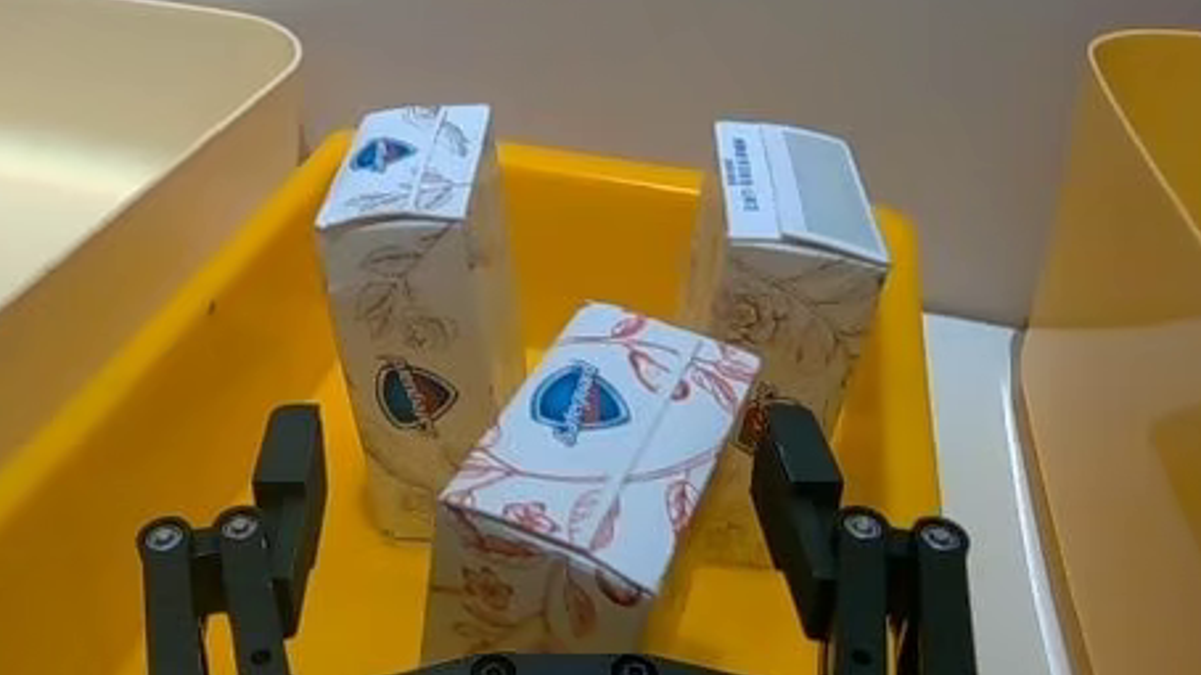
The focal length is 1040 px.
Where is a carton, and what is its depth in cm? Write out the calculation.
Pixel: (564, 514)
Edge pixels: (462, 464), (685, 538)
Apparent size = sqrt((685 - 462)^2 + (538 - 464)^2) = 235 px
True size ≈ 3.5 cm
Distance = focal length * true size / apparent size = 1040 * 3.5 / 235 = 15.5 cm
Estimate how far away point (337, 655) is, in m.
0.248
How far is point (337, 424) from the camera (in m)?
0.317
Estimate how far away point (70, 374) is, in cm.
26.6
